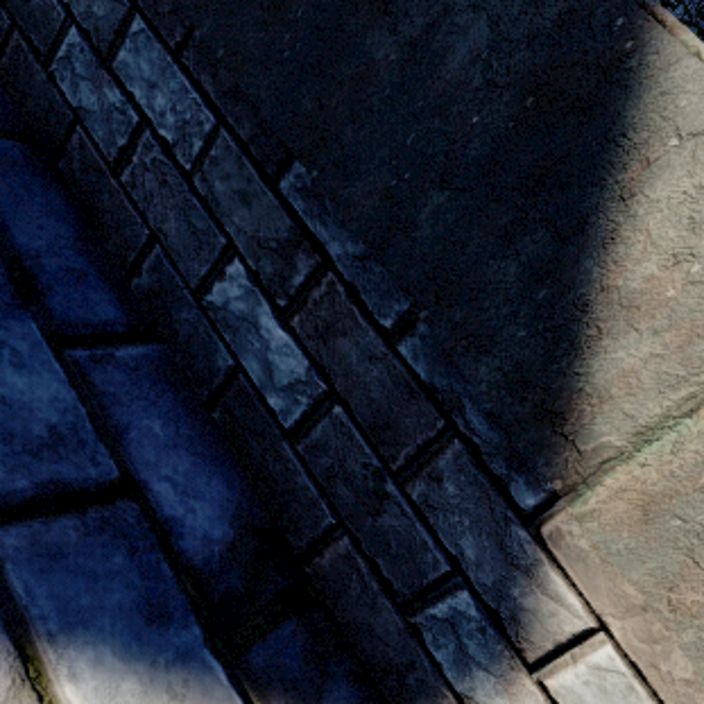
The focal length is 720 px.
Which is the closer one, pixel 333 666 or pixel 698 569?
pixel 698 569

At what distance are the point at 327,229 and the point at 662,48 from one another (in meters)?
0.59

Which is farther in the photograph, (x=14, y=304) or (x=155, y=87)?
(x=155, y=87)

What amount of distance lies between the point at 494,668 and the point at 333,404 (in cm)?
52

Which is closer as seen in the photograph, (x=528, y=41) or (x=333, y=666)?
(x=528, y=41)

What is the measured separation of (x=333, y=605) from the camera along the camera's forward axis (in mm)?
1343

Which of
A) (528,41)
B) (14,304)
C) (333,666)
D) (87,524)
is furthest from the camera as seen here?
(14,304)

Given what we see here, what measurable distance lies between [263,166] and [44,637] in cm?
89

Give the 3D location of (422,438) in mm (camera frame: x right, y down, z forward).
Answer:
(117, 146, 1210)

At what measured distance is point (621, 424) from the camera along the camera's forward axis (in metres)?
1.01

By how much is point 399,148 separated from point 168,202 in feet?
1.91

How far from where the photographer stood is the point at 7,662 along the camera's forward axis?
0.95m

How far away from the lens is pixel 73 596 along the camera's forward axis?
1047 millimetres

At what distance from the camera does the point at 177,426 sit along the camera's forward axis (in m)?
1.44

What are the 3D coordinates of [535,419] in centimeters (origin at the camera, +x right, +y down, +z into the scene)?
(27, 10, 108)

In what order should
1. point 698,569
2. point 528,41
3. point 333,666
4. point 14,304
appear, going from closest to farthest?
point 698,569, point 528,41, point 333,666, point 14,304

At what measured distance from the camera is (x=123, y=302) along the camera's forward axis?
157 cm

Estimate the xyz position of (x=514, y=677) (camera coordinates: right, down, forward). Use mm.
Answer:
(259, 520, 1133)

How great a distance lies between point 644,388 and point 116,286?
1.11 m

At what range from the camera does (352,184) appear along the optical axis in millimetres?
1256

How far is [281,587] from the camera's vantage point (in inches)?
52.5

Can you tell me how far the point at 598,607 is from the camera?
3.44 feet

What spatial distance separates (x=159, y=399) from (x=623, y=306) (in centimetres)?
90
